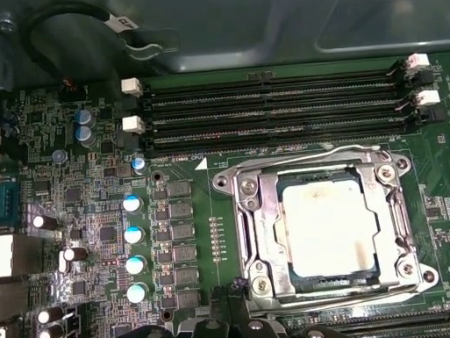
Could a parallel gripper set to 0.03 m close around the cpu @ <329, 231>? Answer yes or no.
no
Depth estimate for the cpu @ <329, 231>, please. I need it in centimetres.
16.5
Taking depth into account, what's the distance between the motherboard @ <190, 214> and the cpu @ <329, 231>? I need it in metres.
0.067
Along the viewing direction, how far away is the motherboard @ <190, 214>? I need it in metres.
0.169
